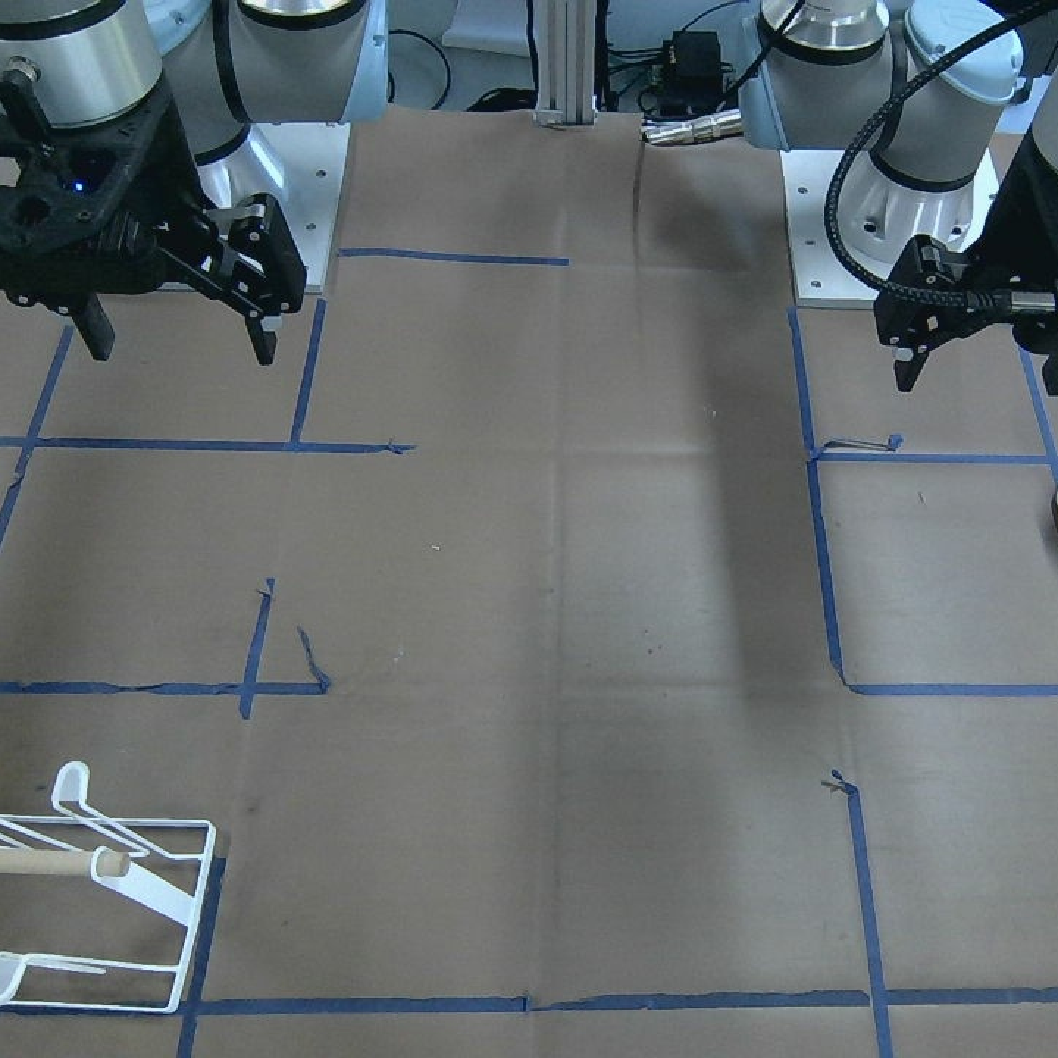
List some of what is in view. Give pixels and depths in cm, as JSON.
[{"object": "aluminium frame post", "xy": [566, 28], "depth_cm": 108.7}]
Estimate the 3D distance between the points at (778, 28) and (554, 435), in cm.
41.2
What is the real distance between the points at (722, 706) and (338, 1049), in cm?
38.1
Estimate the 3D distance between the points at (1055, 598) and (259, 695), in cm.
69.2
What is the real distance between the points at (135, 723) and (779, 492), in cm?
58.5
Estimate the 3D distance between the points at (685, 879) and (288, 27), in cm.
78.7
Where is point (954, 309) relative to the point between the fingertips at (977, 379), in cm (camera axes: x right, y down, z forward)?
-3.4, -2.9, -6.3
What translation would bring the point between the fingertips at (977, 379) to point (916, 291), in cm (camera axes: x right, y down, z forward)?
-6.0, -3.3, -8.4
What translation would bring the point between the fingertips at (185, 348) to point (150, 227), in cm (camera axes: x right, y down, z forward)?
3.3, -3.7, -11.3
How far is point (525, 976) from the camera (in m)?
0.74
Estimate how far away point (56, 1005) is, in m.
0.72
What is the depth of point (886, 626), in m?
0.90
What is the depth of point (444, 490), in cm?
94.6
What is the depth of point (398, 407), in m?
0.99
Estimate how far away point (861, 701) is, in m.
0.86
